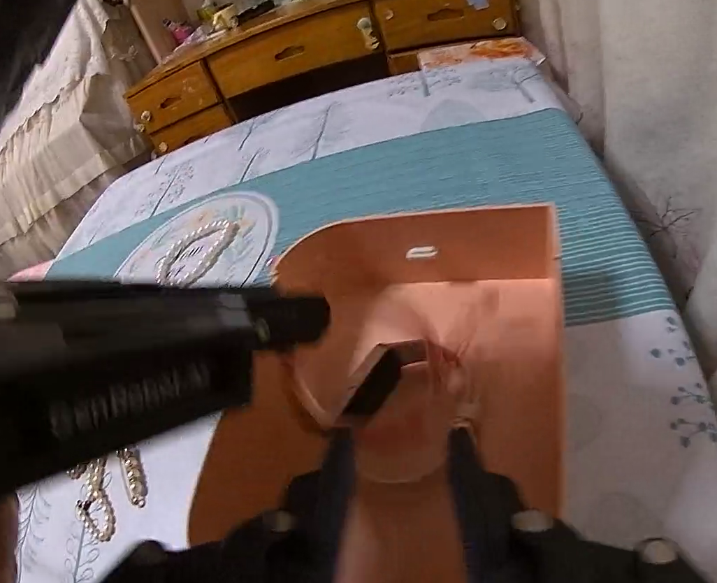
I'd like the distance from the camera to point (646, 354). Tell me briefly. Point (646, 354) lies at roughly 15.9 centimeters from the camera.
I'd like the distance from the camera to point (642, 10). Tell me briefly. Point (642, 10) lies at roughly 24.1 centimeters from the camera.
I'd like the distance from the camera to point (344, 50). Tell me briefly. Point (344, 50) lies at roughly 99.2 centimeters from the camera.
I'd like the distance from the camera to point (684, 401). Tell me briefly. Point (684, 401) lies at roughly 13.8 centimeters from the camera.
I'd like the distance from the camera to point (550, 448). Tell me briefly. Point (550, 448) lies at roughly 14.9 centimeters from the camera.
